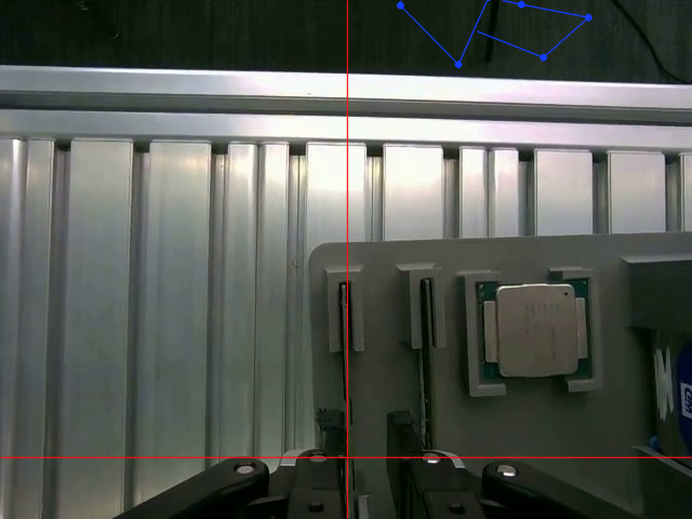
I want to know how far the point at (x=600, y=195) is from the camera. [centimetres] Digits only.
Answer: 22.8
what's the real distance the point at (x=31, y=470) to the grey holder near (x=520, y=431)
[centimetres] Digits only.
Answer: 24.2
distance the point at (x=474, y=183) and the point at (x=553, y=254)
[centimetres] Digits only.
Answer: 5.4
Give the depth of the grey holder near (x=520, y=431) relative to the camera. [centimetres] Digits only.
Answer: 20.8
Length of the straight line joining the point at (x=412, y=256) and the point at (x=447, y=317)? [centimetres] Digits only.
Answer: 3.4
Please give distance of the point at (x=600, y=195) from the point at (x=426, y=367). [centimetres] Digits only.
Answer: 13.7
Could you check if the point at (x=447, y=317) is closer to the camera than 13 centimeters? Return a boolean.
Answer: False
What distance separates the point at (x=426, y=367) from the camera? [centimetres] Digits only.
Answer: 18.7
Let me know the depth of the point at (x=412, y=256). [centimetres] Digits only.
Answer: 21.1
